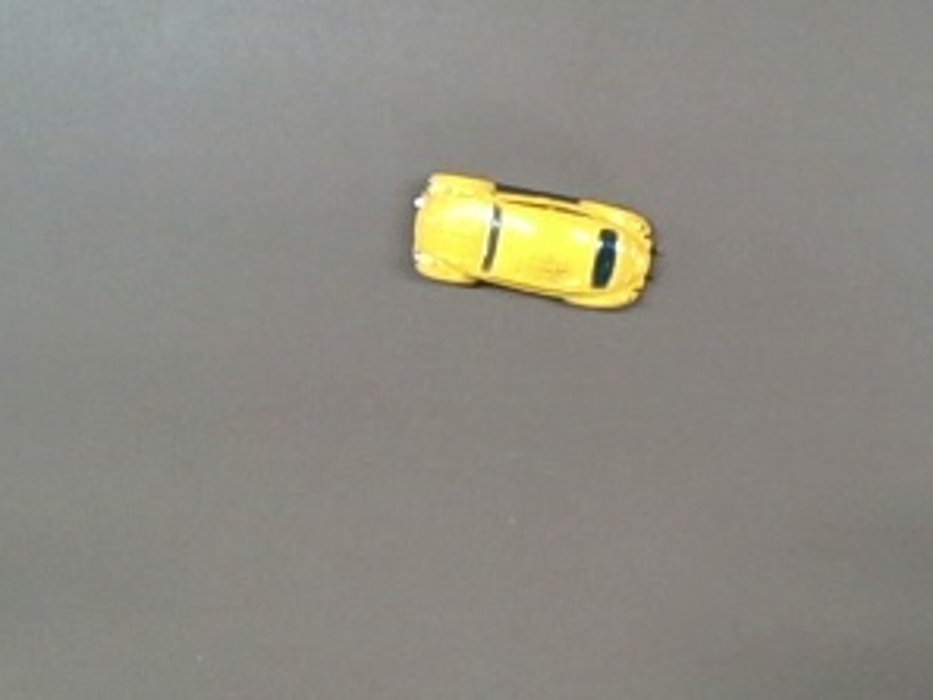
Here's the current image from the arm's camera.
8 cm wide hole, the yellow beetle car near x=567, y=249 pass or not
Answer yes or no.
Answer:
yes
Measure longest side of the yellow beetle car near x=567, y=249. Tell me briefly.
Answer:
I'd put the yellow beetle car near x=567, y=249 at 10.7 cm.
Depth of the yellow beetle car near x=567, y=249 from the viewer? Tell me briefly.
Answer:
Its depth is about 52.7 cm.
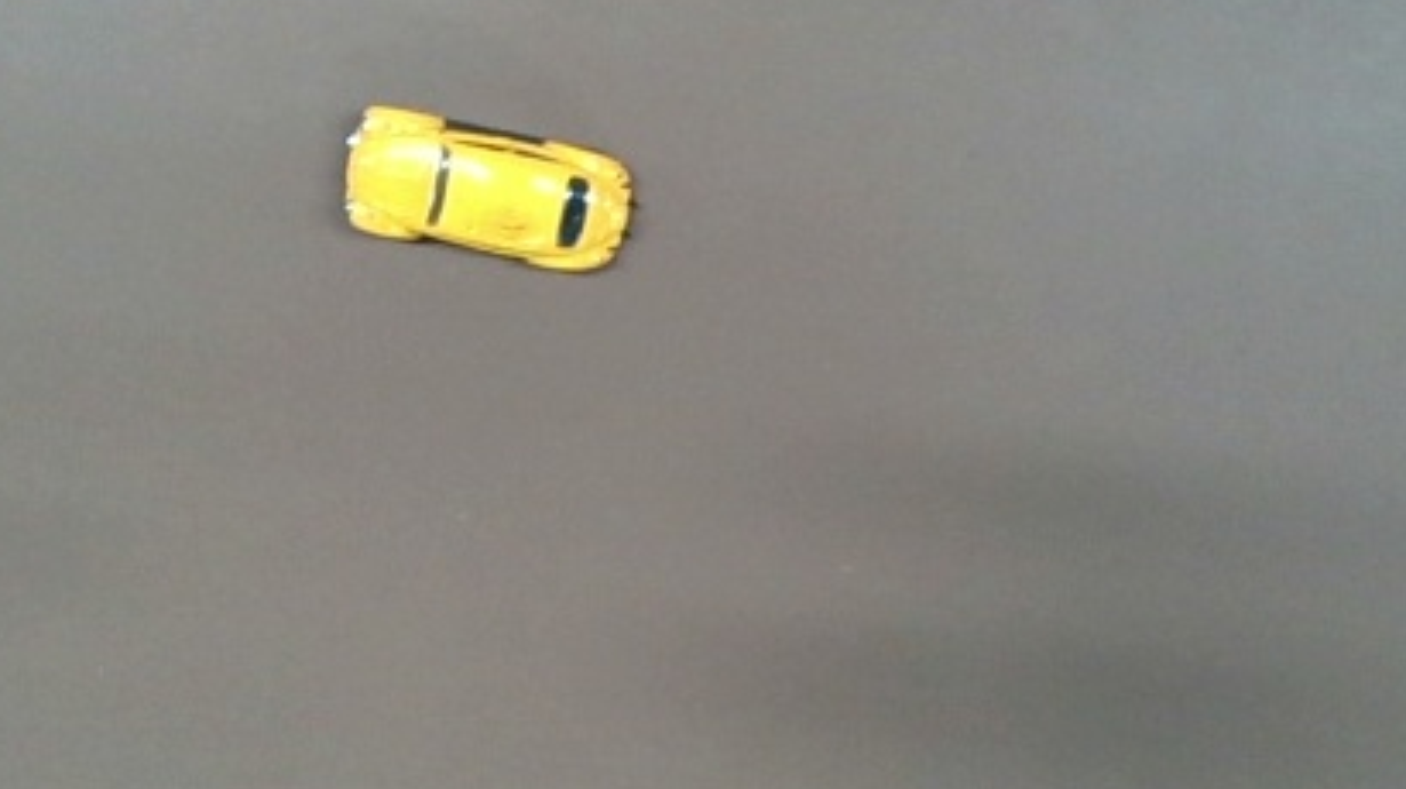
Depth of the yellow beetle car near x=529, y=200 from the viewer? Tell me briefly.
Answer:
Its depth is about 48.1 cm.
